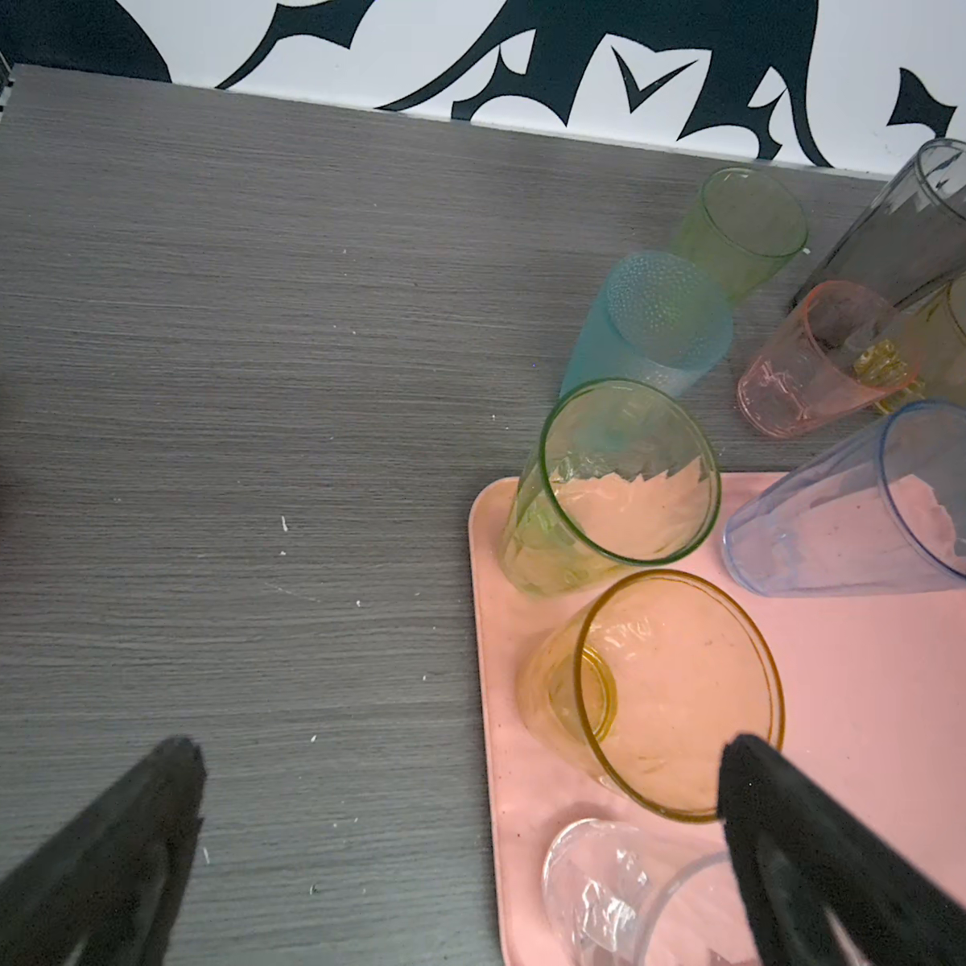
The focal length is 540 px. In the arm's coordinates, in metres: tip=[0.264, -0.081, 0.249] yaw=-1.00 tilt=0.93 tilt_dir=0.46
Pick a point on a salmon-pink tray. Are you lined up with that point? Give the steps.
Salmon-pink tray: at (917, 732)
Where the gripper would land if it went straight down: (387, 755)
Offset right in the picture: about 0.346 m
Offset up in the picture: about 0.011 m
Picture right, in the arm's axes = (cos(yaw), sin(yaw)) = (cos(-1.00), sin(-1.00)) = (0.540, -0.841)
Picture up, in the arm's axes = (-sin(yaw), cos(yaw)) = (0.841, 0.540)
Move = offset right * picture right + offset up * picture up = 0.346 * (0.540, -0.841) + 0.011 * (0.841, 0.540) = (0.196, -0.285) m
Goal = tip + move = (0.264, -0.081) + (0.196, -0.285) = (0.460, -0.366) m
Length of the move = sqrt(0.196^2 + (-0.285)^2) = 0.346 m
Lined up (within 0.02 m)? 0.346 >= 0.02, so no
